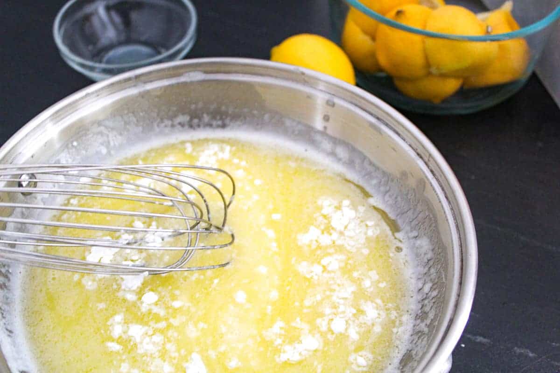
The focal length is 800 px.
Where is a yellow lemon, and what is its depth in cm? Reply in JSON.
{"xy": [314, 56], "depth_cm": 73.1}
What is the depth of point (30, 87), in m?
0.835
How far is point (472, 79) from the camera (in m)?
0.732
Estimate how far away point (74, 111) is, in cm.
70.9
